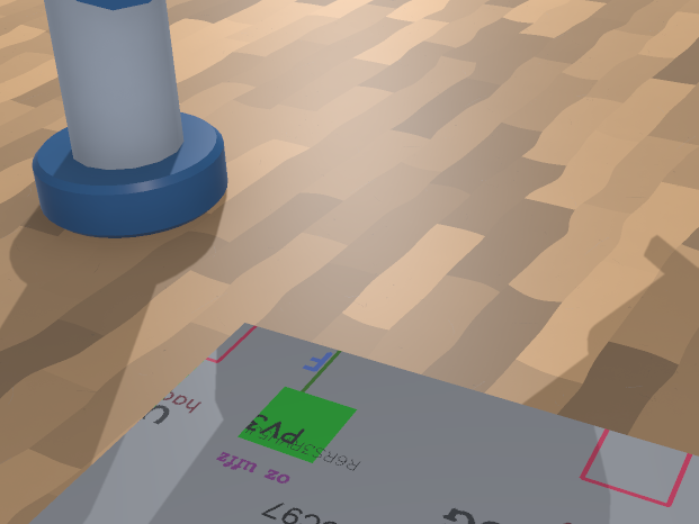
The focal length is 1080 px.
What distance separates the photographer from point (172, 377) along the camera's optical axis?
0.519 m

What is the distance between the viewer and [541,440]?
390mm

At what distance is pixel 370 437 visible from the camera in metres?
0.394

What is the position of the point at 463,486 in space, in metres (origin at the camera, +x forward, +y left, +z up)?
(0.371, -0.039, -0.077)

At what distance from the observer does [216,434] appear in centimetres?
39.9

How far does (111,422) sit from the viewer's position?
0.492 metres

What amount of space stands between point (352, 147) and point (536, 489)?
0.399 meters

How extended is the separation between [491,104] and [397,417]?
42.8cm

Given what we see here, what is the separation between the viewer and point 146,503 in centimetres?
36.9

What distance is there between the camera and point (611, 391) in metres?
0.498

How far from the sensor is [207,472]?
38.1 cm

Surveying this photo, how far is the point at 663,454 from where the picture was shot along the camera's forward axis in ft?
1.251

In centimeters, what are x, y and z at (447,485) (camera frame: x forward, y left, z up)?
(37.2, -3.3, -7.6)

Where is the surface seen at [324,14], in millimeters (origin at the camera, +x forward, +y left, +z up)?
(975, 22, 224)

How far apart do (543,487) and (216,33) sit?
66.3 cm
